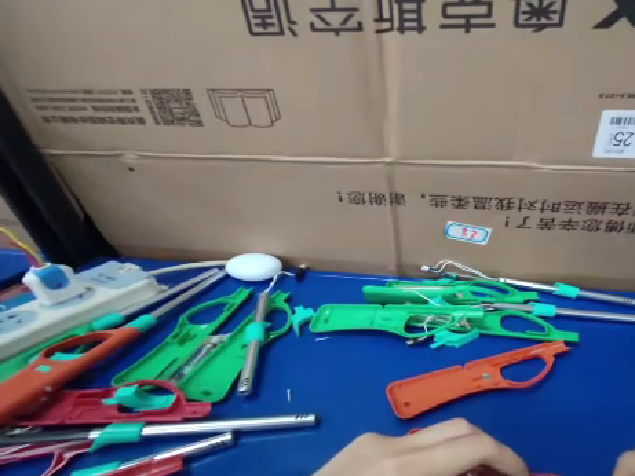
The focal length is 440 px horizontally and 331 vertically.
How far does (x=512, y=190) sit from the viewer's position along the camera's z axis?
0.358 meters

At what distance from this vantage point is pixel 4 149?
52.4 centimetres

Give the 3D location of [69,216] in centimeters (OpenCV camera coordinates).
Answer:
(-25.8, -3.2, 58.4)

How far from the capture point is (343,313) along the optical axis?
0.409 meters

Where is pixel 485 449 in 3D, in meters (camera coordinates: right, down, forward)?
(0.082, 0.137, 0.202)

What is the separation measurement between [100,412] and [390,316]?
8.54 inches

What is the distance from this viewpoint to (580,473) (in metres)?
0.225

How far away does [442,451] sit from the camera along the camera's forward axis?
0.666 ft

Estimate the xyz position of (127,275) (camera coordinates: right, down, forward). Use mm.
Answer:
(-174, 49, 502)

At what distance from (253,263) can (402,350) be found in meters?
0.224

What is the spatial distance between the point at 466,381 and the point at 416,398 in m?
0.040

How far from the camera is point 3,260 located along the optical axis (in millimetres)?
651

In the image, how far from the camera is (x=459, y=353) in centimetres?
34.0

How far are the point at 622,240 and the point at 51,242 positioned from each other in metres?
0.600

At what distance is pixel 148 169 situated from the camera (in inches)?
19.74

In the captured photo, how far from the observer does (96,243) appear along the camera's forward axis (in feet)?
2.005

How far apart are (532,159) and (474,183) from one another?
0.058 metres

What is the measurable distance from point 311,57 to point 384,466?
0.357 m
